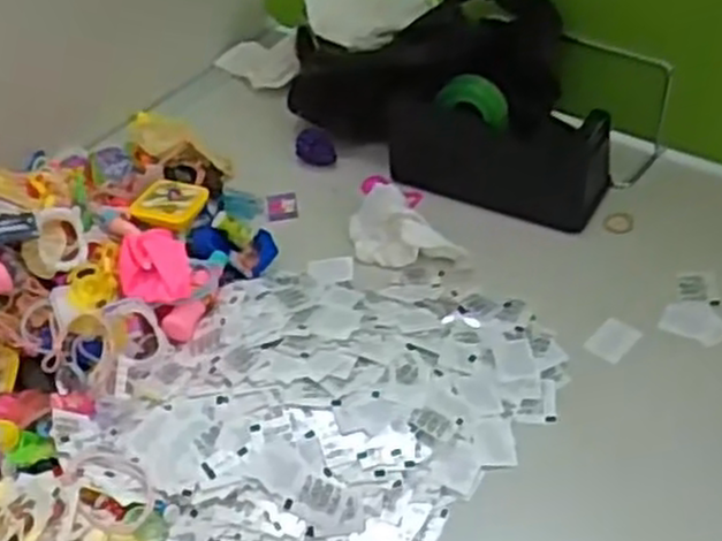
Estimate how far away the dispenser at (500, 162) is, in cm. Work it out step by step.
Edges: (389, 162), (610, 172)
True span ≈ 15.1 cm
Apparent span = √((610 − 389)² + (172 − 162)²) = 221 px
Focal length ≈ 900 px
Distance = focal length × true span ÷ apparent span = 900 × 15.1 ÷ 221 = 61.5 cm
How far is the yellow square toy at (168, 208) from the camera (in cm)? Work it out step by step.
Edges: (135, 198), (202, 211)
True span ≈ 4.8 cm
Apparent span = √((202 − 135)² + (211 − 198)²) = 68 px
Distance = focal length × true span ÷ apparent span = 900 × 4.8 ÷ 68 = 63.5 cm
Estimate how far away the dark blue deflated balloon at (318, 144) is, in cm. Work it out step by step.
Edges: (294, 148), (335, 148)
True span ≈ 3.2 cm
Apparent span = 335 − 294 = 41 px
Distance = focal length × true span ÷ apparent span = 900 × 3.2 ÷ 41 = 70.2 cm
